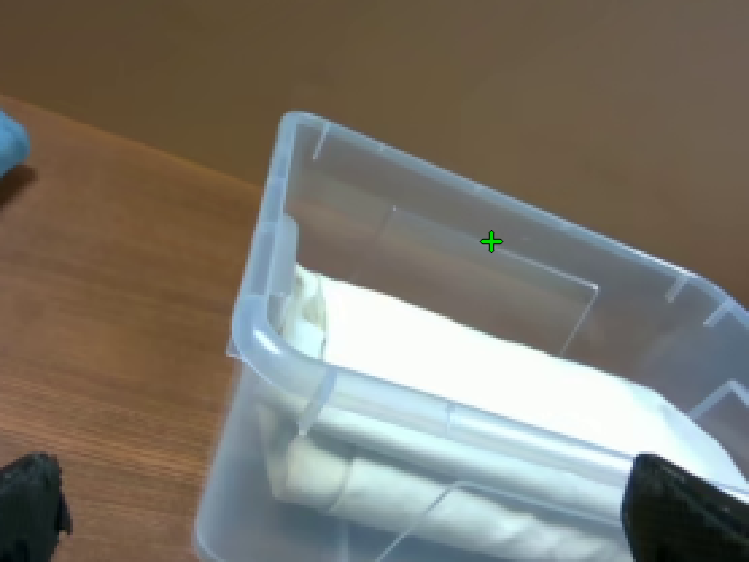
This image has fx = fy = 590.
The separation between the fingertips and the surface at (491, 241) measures 37.8 centimetres.
